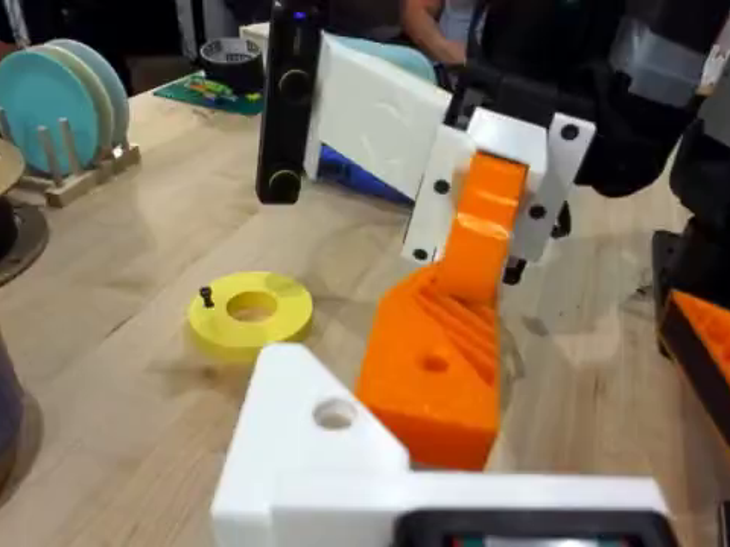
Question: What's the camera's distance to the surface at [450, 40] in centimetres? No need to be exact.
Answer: 152

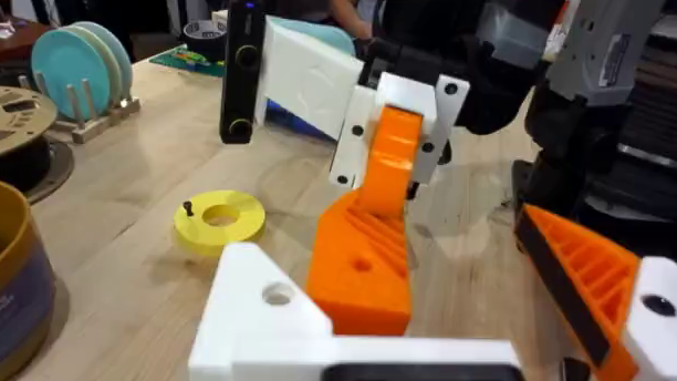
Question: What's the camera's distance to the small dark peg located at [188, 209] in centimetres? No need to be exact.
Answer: 40

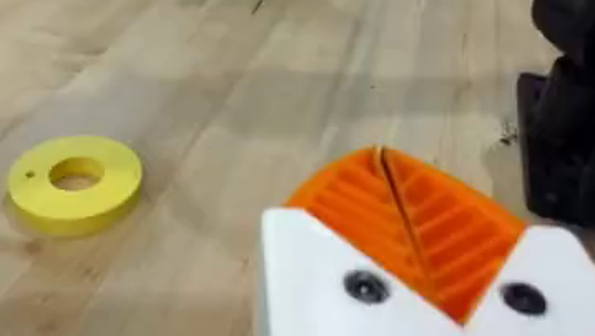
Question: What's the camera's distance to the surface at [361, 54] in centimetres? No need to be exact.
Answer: 62

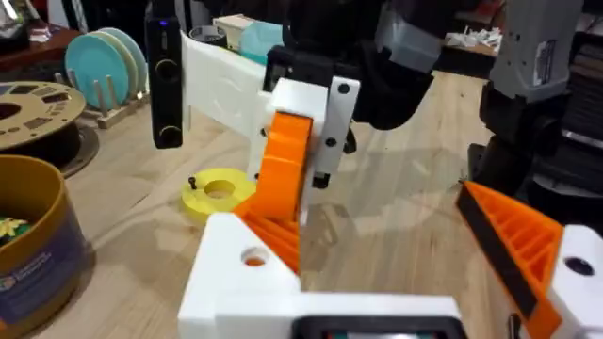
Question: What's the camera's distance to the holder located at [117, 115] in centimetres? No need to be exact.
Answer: 56

